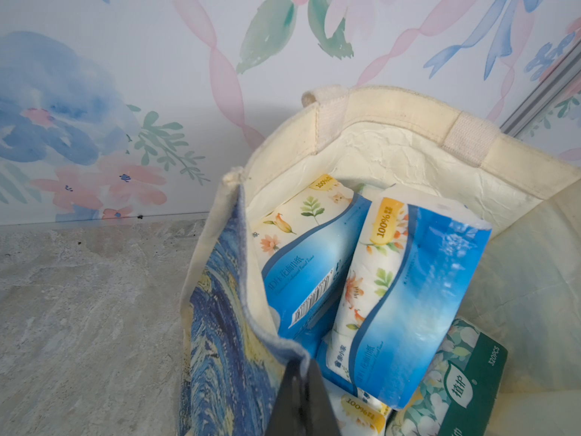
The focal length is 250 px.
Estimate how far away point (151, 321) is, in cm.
30.6
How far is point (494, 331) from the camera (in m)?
0.26
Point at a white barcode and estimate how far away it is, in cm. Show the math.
Location: (314, 296)
Edges: (289, 326), (331, 277)
Size in the image = √((331 − 289)² + (326 − 277)²) = 65 px
True size ≈ 4.4 cm
Distance from the camera = focal length × true size / size in the image = 250 × 4.4 / 65 = 16.9 cm
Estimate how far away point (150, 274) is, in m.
0.34
